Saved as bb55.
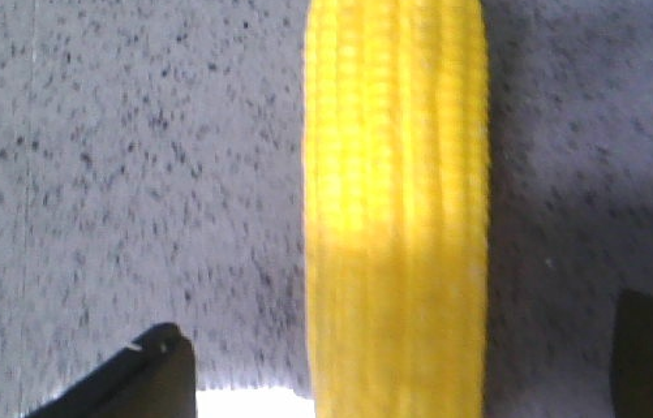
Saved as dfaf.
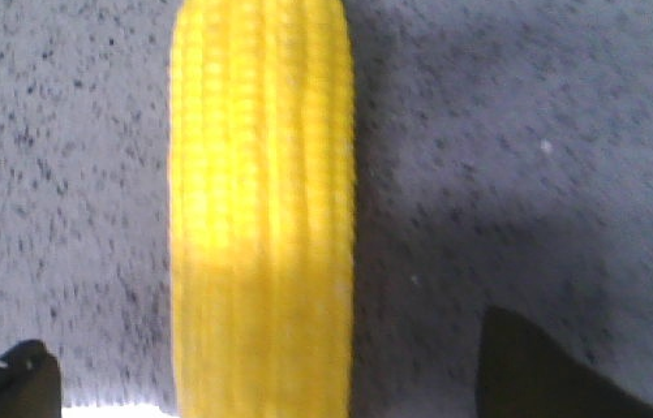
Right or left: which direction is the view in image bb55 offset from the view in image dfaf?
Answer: Left
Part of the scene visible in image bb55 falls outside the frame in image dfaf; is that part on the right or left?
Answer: Left
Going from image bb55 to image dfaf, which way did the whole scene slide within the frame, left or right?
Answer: Left
